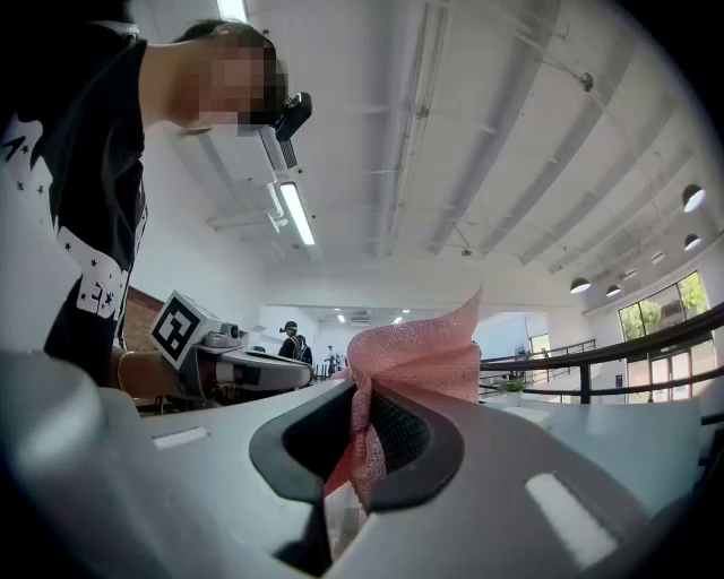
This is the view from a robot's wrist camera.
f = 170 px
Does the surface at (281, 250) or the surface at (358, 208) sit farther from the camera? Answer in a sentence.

The surface at (281, 250) is farther.

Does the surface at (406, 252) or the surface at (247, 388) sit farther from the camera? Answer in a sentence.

The surface at (406, 252) is farther.

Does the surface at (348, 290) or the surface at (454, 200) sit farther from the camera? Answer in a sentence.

The surface at (348, 290) is farther.

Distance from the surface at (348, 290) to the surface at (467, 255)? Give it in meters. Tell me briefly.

Roughly 2.56m in a straight line.

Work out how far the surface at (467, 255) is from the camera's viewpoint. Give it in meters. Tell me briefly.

Around 2.87m.

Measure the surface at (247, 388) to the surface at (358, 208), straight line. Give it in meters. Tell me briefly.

Looks like 3.14m.

